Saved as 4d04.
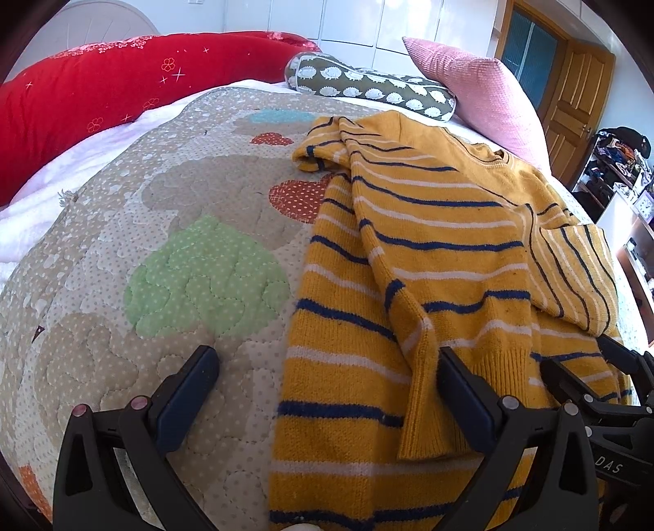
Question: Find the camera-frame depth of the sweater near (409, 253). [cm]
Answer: 13.1 cm

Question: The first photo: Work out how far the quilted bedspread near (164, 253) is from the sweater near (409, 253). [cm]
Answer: 14.2 cm

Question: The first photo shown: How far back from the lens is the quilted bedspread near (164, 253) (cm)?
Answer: 12.8 cm

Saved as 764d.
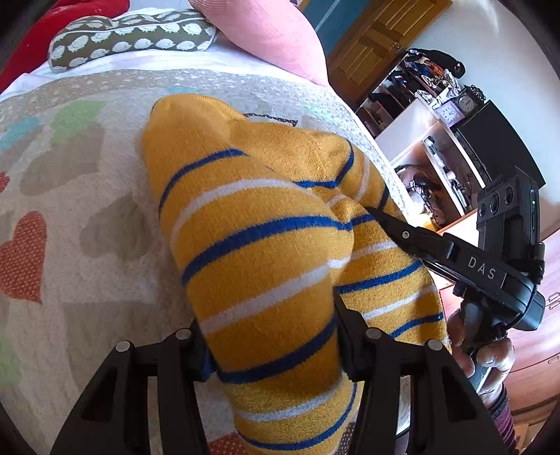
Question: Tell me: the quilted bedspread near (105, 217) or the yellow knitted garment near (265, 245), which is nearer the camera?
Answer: the yellow knitted garment

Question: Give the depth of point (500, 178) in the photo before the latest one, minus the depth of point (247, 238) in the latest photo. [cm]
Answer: 18.1 cm

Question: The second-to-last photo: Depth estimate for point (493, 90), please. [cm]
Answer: 30.3 cm

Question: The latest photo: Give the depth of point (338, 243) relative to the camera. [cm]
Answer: 11.8 cm

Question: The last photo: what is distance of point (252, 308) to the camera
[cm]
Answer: 7.4 cm

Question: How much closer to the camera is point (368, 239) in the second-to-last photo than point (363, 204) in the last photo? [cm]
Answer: 3.9 cm

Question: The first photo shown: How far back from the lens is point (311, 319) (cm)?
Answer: 9.7 cm

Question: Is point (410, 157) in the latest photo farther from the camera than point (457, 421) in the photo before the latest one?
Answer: yes

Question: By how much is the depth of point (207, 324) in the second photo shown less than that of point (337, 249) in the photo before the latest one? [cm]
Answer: 5.2 cm

